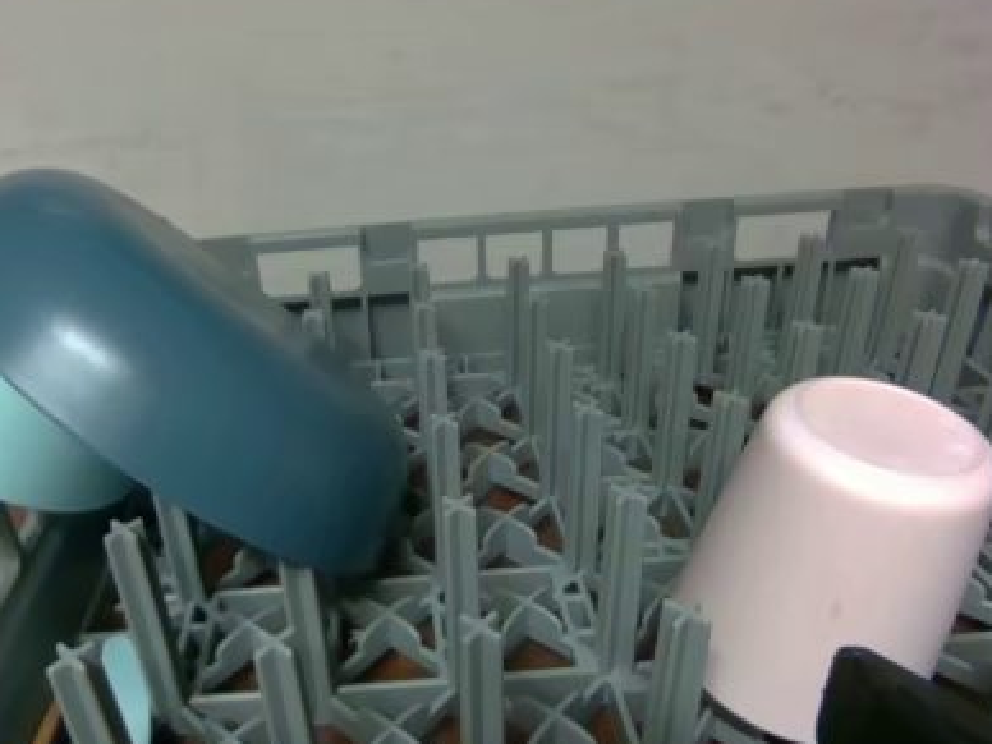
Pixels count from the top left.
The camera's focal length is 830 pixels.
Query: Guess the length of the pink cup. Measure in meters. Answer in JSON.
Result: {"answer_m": 0.104}
